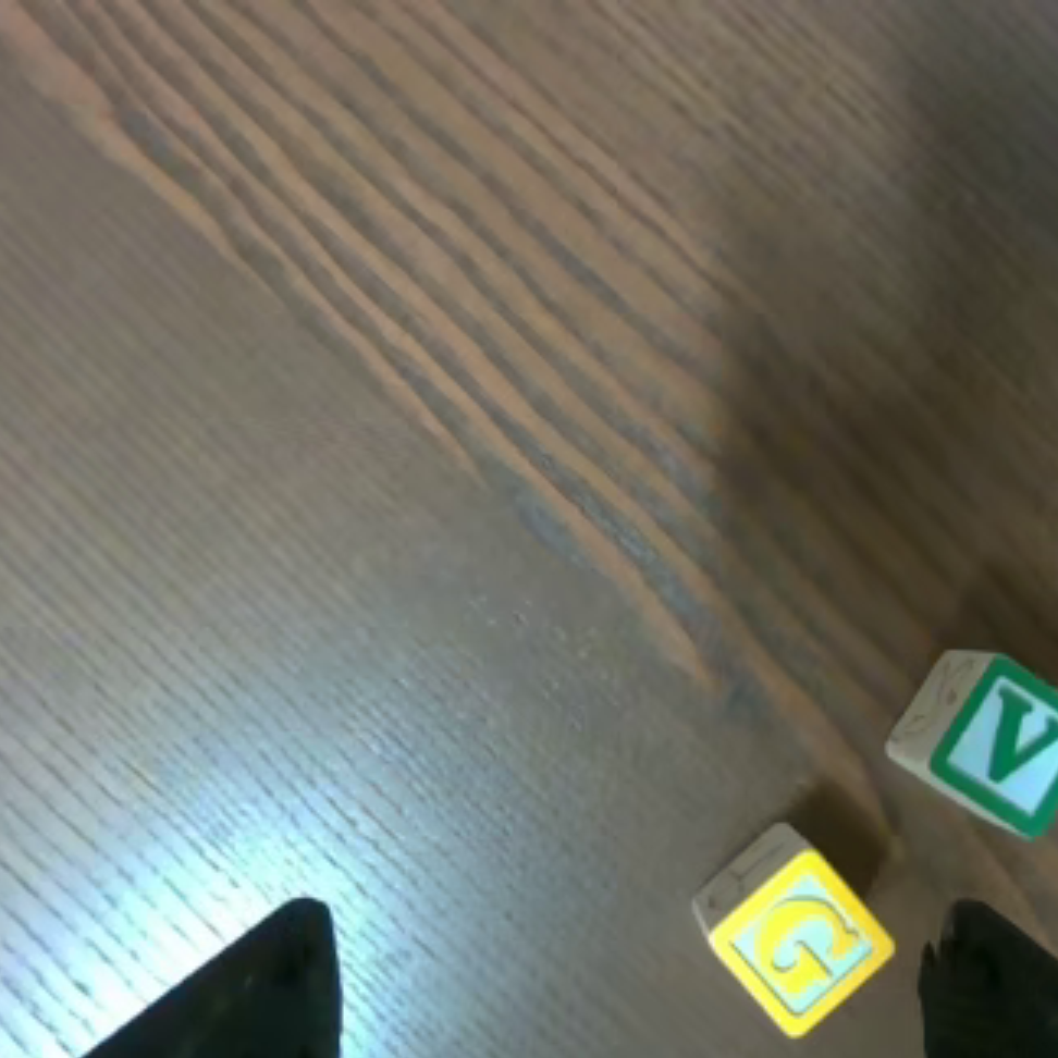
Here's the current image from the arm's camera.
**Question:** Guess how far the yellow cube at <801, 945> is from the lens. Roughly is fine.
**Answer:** 9 inches

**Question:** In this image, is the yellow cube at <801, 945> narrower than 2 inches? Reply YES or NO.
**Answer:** YES

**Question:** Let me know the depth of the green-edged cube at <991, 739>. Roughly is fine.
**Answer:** 9 inches

